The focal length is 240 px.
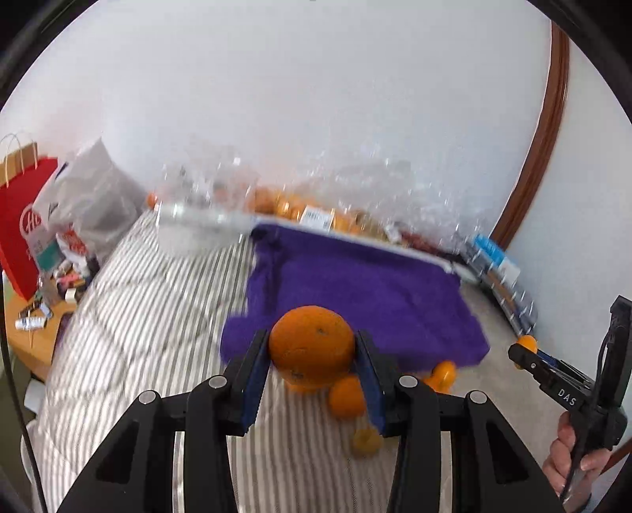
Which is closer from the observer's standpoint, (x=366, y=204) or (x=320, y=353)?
(x=320, y=353)

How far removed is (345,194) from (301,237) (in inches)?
7.01

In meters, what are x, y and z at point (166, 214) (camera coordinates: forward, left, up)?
(0.240, 0.169, 0.068)

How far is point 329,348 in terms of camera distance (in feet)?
0.334

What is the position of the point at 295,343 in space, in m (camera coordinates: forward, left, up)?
(0.102, 0.007, -0.030)

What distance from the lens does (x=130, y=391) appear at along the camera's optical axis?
0.507 feet

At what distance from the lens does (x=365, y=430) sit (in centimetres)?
18.1

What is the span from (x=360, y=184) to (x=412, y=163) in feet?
0.502

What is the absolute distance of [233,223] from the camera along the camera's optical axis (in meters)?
0.334

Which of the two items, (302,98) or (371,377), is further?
(302,98)

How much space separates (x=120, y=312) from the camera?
0.689 feet

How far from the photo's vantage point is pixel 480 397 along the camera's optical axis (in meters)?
0.061

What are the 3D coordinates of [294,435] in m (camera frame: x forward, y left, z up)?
(0.179, 0.016, -0.142)

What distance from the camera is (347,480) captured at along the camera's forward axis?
0.151 meters

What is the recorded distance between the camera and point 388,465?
16.7cm

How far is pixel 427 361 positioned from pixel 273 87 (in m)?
0.521

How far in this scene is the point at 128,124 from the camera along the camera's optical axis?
0.337 metres

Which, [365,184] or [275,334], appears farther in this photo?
[365,184]

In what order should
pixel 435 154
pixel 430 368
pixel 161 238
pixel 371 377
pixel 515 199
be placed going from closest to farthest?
1. pixel 371 377
2. pixel 161 238
3. pixel 430 368
4. pixel 435 154
5. pixel 515 199

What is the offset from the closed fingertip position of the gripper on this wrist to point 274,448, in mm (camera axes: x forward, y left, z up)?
(34, 31, -113)

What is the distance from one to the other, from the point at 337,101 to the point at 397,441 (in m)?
0.555

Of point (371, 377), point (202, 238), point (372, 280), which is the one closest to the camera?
point (371, 377)

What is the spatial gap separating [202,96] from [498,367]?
744mm

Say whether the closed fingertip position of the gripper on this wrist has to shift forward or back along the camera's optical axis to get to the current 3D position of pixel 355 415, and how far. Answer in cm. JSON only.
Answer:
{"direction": "forward", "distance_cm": 6.4}

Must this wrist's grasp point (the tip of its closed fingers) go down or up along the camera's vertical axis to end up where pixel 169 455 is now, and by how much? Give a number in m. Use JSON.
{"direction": "down", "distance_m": 0.023}

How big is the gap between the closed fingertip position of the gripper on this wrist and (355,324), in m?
0.176

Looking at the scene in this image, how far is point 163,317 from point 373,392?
24.0cm
